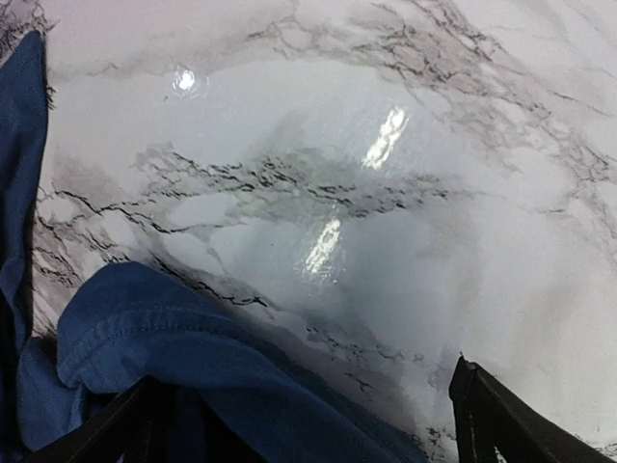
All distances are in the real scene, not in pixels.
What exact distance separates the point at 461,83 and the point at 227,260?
0.11m

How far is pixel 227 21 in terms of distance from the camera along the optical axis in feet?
0.37

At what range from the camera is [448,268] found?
10.7 cm

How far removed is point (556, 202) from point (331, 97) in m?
0.09

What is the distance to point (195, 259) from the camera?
0.409ft

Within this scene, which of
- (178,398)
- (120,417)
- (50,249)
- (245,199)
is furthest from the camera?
(50,249)

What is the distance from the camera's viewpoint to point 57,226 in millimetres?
139

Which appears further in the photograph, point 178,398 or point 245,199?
point 245,199

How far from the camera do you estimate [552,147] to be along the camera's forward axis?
0.10 metres

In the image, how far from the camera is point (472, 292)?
0.11 m

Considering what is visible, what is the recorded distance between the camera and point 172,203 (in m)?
0.12

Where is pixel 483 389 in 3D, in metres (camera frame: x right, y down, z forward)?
(0.050, 0.044, 0.074)

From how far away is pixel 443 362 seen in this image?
0.361 feet

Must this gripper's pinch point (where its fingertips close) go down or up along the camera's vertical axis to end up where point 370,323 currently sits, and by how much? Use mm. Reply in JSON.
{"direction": "up", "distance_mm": 18}

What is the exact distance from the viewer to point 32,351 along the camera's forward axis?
14.1 cm

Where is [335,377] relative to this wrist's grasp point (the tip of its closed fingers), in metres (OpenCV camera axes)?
(0.012, 0.005, 0.025)

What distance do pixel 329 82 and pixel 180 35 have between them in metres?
0.07

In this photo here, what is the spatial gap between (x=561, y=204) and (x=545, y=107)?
36 millimetres

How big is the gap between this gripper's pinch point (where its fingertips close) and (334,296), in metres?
0.04

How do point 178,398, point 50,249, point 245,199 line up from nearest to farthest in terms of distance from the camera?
1. point 178,398
2. point 245,199
3. point 50,249

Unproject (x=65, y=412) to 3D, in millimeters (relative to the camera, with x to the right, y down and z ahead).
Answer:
(-121, 94, 123)

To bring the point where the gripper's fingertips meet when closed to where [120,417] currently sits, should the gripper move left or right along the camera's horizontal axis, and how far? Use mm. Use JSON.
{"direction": "left", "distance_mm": 46}

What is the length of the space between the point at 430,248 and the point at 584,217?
6.6 centimetres

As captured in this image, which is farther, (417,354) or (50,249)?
(50,249)

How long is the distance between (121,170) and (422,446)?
17.5 cm

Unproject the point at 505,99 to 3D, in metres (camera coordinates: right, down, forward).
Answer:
(0.073, -0.046, 0.097)

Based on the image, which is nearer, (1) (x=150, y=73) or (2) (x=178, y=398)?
(2) (x=178, y=398)
